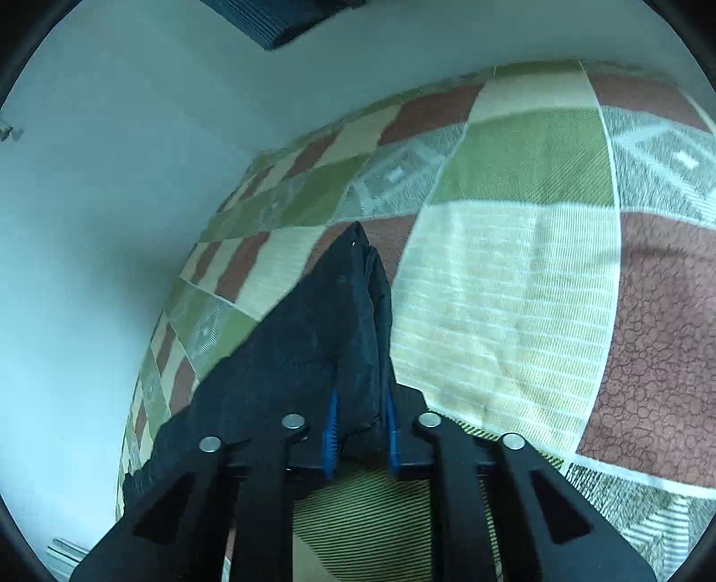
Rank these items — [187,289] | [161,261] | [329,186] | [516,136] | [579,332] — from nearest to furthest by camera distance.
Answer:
[579,332], [516,136], [329,186], [187,289], [161,261]

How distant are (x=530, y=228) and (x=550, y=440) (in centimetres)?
8.8

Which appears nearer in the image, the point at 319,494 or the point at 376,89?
the point at 319,494

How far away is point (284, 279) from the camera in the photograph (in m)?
0.21

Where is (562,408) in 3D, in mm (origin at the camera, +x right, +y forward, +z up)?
(67, 66, -37)

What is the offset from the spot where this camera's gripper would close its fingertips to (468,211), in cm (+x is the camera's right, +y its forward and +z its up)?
(5.6, 0.1, 8.0)

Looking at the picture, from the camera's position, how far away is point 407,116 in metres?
0.23

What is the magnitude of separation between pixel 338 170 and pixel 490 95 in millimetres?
165

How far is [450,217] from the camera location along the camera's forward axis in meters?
0.14

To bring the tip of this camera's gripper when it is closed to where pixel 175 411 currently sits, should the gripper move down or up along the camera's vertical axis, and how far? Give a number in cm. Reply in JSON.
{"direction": "down", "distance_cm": 10.1}

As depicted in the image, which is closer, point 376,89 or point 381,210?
point 381,210

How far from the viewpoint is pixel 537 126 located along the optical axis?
12.2cm

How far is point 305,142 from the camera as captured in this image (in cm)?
39.7

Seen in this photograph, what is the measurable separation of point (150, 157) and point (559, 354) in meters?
0.73

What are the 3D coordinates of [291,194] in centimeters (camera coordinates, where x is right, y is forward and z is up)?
(-7.6, 30.0, 11.8)

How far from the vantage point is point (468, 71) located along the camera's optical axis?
211mm

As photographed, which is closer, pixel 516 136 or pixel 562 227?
pixel 562 227

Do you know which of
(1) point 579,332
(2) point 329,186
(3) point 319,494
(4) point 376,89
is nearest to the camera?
(1) point 579,332

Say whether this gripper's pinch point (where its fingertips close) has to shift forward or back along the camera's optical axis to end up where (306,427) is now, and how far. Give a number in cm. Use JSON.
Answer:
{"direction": "back", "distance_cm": 5.8}

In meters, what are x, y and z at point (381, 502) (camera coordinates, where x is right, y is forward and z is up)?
(0.010, 0.086, -0.081)

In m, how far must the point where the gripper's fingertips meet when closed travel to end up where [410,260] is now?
0.06

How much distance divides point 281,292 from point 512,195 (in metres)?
0.17

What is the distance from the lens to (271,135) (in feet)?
1.62

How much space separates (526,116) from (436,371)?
0.18 m

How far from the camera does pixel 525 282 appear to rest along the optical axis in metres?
0.10

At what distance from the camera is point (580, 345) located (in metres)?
0.07

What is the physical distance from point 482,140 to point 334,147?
0.663 ft
